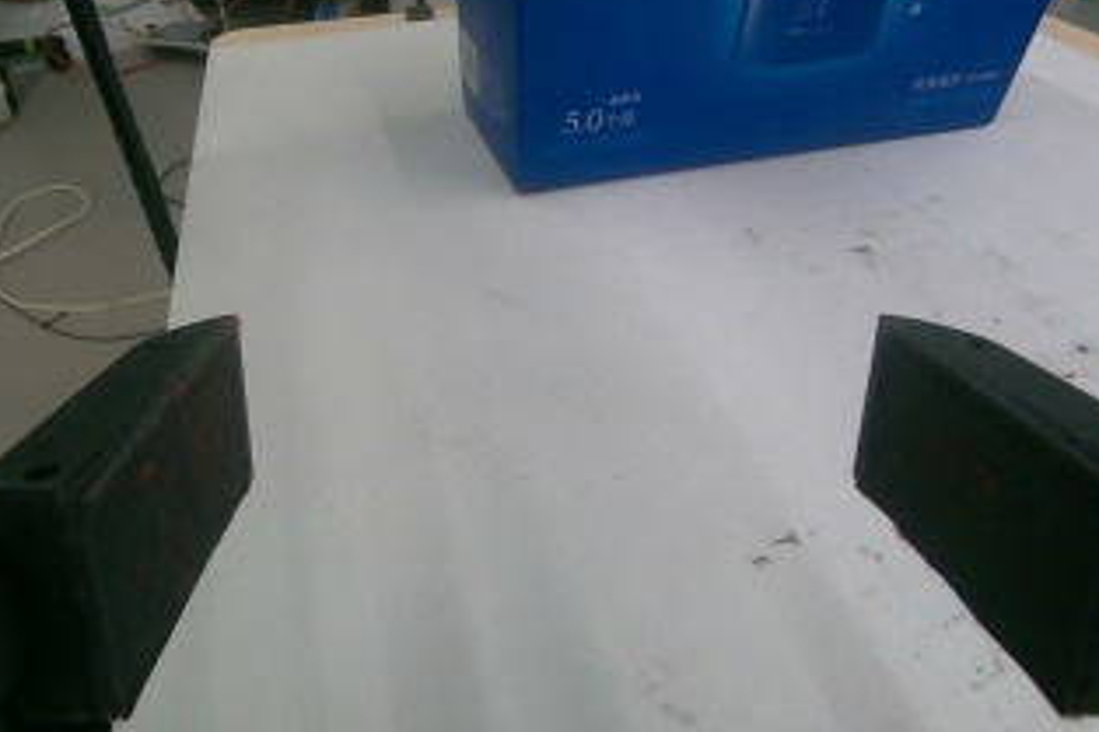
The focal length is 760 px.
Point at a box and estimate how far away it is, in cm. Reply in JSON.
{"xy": [705, 26], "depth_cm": 35.6}
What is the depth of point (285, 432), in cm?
27.5
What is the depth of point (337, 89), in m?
0.521
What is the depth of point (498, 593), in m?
0.221
